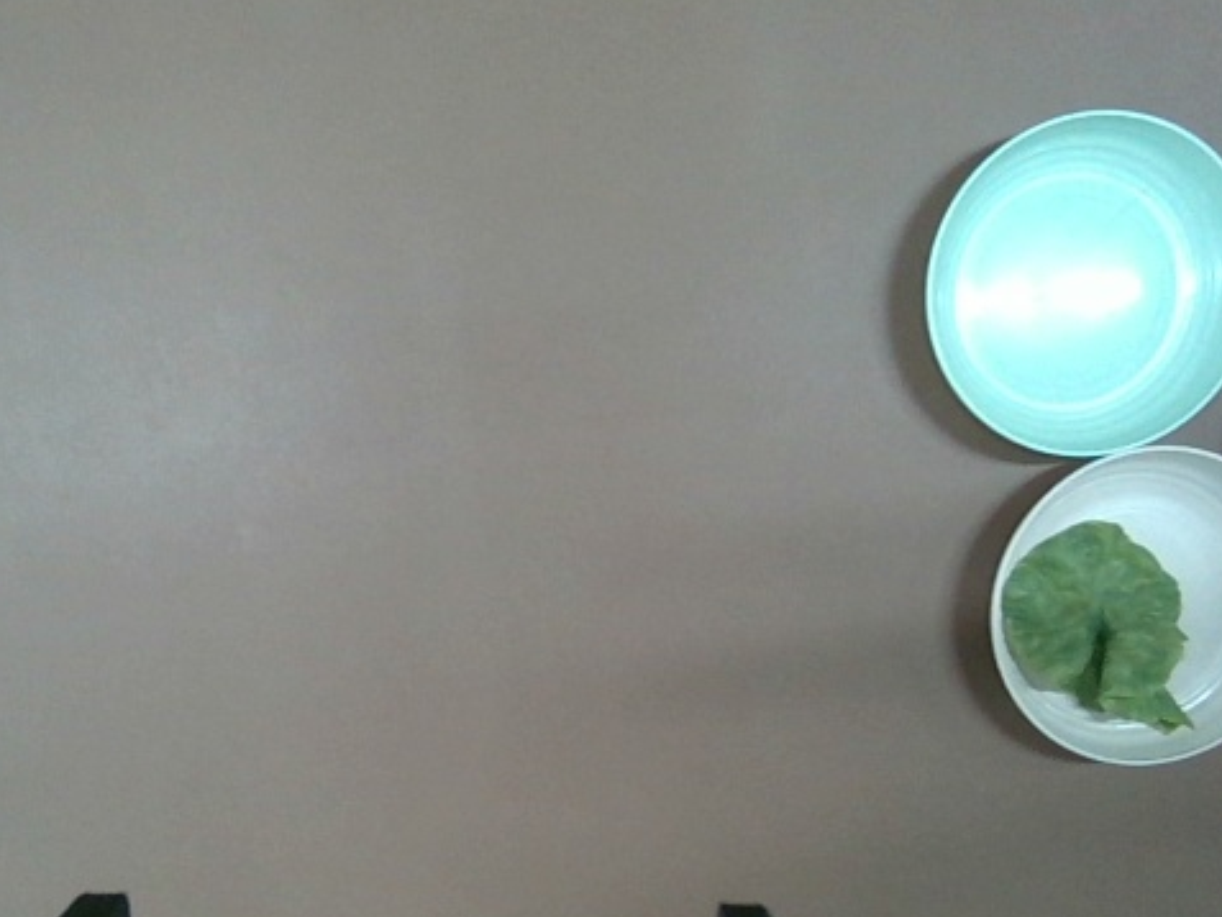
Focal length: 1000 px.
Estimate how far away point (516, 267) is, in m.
0.600
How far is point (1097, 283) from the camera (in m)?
0.597
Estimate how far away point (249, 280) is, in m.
0.600
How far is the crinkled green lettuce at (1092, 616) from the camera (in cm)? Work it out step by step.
Physical size ≈ 11.6 cm
Edge pixels: (1087, 523), (1098, 710)
Size in the image = sqrt((1098 - 1087)^2 + (710 - 523)^2) = 187 px
Depth = focal length * physical size / size in the image = 1000 * 11.6 / 187 = 62.0 cm
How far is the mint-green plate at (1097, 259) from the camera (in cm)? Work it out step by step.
Physical size ≈ 20.0 cm
Edge pixels: (1095, 111), (1095, 454)
Size in the image = 454 - 111 = 343 px
Depth = focal length * physical size / size in the image = 1000 * 20.0 / 343 = 58.3 cm
